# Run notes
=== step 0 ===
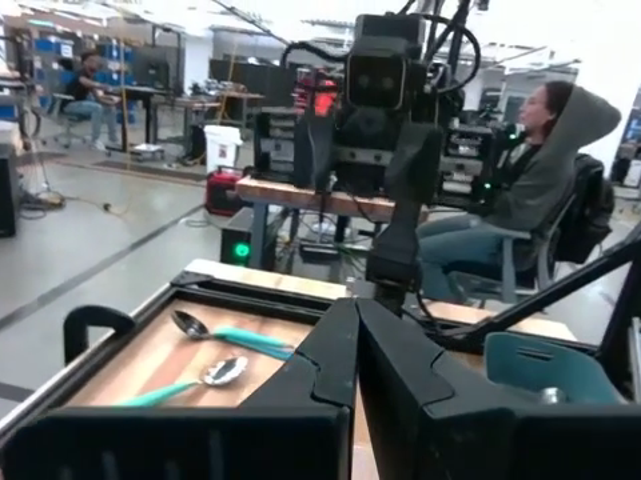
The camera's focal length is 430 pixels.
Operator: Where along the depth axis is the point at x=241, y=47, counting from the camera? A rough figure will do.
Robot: It's about 496 cm away.
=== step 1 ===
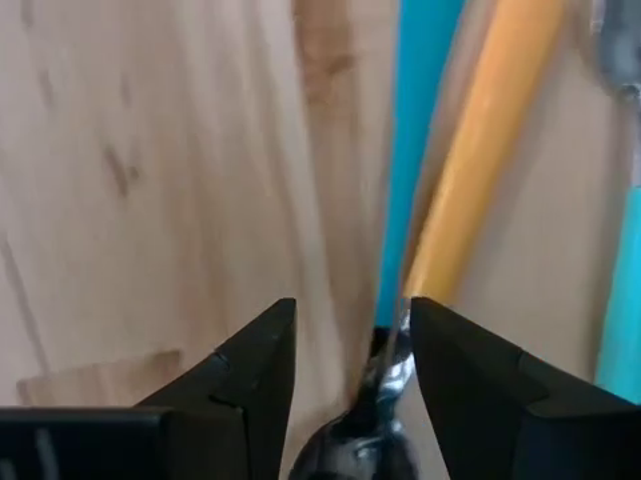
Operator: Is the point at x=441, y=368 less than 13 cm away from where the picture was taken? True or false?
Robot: True
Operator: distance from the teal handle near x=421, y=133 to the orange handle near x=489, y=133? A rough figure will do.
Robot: roughly 2 cm
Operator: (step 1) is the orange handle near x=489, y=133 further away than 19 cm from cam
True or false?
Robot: False
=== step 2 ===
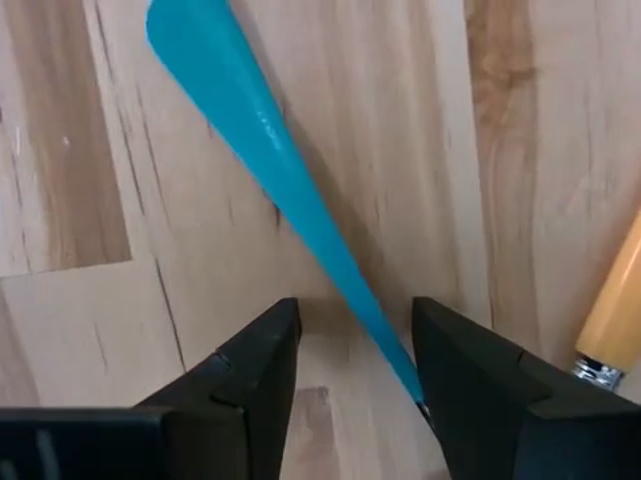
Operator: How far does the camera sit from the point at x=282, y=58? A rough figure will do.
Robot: 10 cm from the camera.
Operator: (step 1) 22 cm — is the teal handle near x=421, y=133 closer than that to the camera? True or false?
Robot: True
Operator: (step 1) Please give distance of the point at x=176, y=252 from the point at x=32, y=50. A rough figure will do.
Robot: About 6 cm, straight-line.
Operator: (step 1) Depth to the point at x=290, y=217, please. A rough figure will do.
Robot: Somewhere near 12 cm.
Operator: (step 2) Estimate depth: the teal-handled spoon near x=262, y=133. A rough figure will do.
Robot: Depth: 10 cm.
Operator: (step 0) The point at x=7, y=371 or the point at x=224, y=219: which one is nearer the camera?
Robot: The point at x=7, y=371 is nearer.
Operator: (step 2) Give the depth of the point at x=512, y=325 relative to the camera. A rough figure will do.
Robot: Maybe 11 cm.
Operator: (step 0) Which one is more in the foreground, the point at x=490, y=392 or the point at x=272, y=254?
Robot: I'd say the point at x=490, y=392.
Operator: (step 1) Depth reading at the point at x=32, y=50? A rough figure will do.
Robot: Somewhere near 10 cm.
